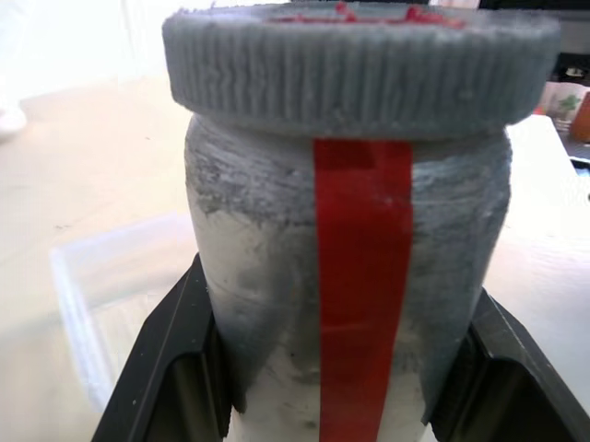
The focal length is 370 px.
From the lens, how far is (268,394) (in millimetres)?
62

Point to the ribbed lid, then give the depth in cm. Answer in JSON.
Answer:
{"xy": [360, 68], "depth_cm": 4.5}

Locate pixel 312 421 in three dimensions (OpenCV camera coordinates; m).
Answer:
(0.003, 0.035, 0.063)

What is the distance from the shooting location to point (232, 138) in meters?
0.054

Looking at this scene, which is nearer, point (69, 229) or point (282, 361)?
point (282, 361)

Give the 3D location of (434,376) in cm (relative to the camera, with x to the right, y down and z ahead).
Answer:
(2.4, 2.6, 6.1)

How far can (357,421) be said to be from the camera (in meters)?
0.062

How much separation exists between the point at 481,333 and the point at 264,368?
0.037 metres

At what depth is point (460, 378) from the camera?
0.203 feet

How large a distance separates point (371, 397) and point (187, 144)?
2.05 inches

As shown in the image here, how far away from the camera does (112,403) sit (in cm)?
5.5

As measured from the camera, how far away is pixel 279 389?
0.060 metres

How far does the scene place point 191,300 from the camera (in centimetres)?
6.7

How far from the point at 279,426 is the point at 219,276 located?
3.2 cm

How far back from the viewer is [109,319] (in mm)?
201

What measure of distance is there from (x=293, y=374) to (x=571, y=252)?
312 millimetres

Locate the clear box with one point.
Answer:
[120,295]

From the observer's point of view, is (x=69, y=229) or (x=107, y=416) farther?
(x=69, y=229)

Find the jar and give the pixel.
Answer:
(267, 275)
